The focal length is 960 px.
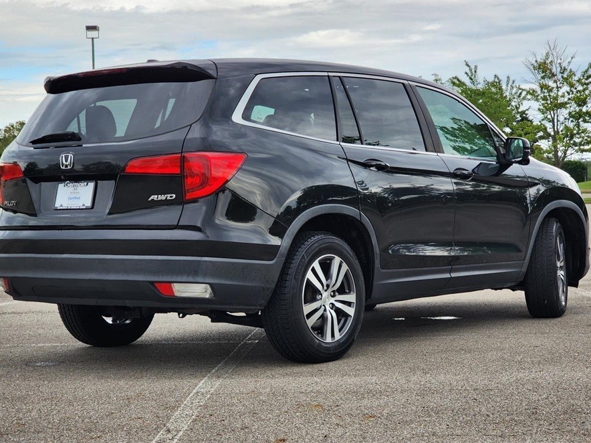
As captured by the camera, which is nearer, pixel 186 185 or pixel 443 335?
pixel 186 185

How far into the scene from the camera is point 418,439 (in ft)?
13.5

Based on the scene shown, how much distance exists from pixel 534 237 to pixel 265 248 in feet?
10.5

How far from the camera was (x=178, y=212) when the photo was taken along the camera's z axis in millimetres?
5295

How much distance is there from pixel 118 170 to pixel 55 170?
493 millimetres

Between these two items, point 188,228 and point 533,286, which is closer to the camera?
point 188,228

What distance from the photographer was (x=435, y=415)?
4.52m

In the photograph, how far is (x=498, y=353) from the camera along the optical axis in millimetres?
6186

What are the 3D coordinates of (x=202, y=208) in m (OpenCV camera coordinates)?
(-0.51, -0.07, 5.27)

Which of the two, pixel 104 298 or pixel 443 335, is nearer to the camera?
pixel 104 298

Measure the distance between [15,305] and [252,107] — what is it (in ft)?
16.0

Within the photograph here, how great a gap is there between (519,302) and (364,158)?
150 inches

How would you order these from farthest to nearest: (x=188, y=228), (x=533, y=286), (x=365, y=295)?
(x=533, y=286)
(x=365, y=295)
(x=188, y=228)

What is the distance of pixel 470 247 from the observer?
710 cm

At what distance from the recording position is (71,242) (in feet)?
18.2

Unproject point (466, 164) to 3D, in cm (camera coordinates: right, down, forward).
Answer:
(127, -42, 712)

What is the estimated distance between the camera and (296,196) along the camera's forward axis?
5597 mm

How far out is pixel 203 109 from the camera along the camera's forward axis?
5.48 metres

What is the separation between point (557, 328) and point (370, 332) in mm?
1417

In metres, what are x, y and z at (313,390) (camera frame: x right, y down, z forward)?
(0.09, 0.90, 5.11)

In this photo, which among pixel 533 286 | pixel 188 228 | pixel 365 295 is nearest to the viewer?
pixel 188 228

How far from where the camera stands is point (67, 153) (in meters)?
5.67

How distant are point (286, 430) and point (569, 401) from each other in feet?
4.88
